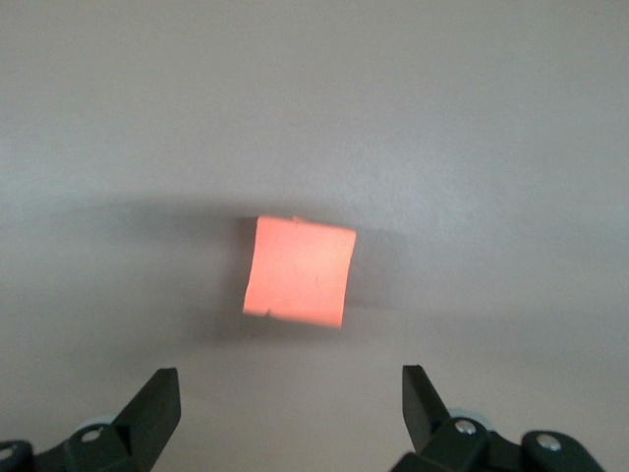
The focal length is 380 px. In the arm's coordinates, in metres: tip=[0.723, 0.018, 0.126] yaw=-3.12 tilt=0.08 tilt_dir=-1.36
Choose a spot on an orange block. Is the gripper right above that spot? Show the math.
Orange block: at (300, 267)
Spot straight below the gripper: (301, 323)
Error right in the picture ≈ 0.000 m
Error up in the picture ≈ 0.037 m
Picture right, in the arm's axes = (cos(yaw), sin(yaw)) = (cos(-3.12), sin(-3.12)) = (-1.000, -0.022)
Picture up, in the arm's axes = (-sin(yaw), cos(yaw)) = (0.022, -1.000)
Move = error right × picture right + error up × picture up = 0.000 × (-1.000, -0.022) + 0.037 × (0.022, -1.000) = (0.001, -0.037) m
Goal = tip + move = (0.723, 0.018) + (0.001, -0.037) = (0.724, -0.019) m
Distance to move = √(0.001² + (-0.037)²) = 0.037 m
Lined up (within 0.02 m)? 0.037 ≥ 0.02, so no
